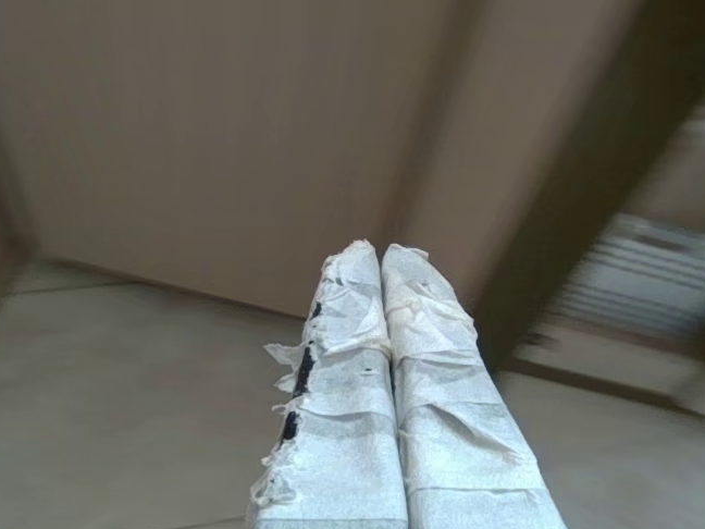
depth of pixel (210, 427)
Report lengths in millimeters. No need to be exact.
829

Can you estimate how far pixel (156, 134) is from pixel (8, 519)? Report lengths in millimeters. No need to be exact.
439

Which is closer: pixel (465, 1), pixel (574, 337)?
pixel (465, 1)

Is the separation between pixel (328, 182) and the camera under 300 mm? Reply YES or NO.
NO

Farther one, pixel (702, 278) or pixel (156, 134)?
pixel (702, 278)

How far is pixel (8, 519) from where the picture was taken? Report lengths in millimeters. No need to be exact.
719

